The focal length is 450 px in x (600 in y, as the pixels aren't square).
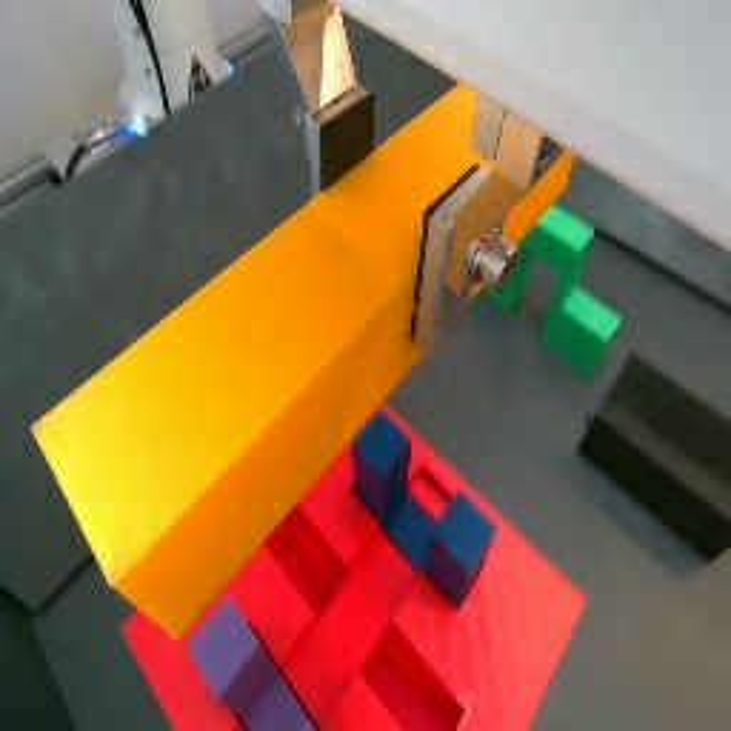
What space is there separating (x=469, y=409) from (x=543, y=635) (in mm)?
182

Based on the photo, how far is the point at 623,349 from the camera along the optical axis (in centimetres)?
47.2

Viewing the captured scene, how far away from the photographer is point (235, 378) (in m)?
0.117

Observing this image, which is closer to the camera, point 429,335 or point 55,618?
point 429,335

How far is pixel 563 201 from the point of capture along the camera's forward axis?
1.886ft

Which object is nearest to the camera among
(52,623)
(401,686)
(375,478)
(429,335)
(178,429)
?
(178,429)

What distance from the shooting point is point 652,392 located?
0.417m

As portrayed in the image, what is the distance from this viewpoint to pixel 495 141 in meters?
0.119

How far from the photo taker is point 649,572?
0.365 meters

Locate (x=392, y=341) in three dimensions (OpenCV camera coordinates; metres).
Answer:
(0.011, -0.007, 0.144)

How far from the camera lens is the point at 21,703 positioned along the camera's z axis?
297 mm

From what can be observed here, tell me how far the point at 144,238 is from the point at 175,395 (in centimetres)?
34.1

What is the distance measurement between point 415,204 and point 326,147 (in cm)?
3.3

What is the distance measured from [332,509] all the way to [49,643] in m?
0.247

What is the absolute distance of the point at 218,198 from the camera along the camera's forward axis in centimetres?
44.1

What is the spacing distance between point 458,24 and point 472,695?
0.981 feet

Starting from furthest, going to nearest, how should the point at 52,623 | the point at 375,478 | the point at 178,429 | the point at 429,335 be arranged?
the point at 52,623 > the point at 375,478 > the point at 429,335 > the point at 178,429

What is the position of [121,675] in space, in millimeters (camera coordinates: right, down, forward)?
(-184, 180, 347)

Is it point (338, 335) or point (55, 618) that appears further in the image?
point (55, 618)

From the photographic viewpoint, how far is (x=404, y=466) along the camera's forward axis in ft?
1.046

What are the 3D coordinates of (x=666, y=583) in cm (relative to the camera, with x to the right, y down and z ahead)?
(25.3, 13.2, 36.1)

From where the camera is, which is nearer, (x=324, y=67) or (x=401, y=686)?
(x=324, y=67)

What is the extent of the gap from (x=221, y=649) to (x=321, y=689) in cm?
8.2
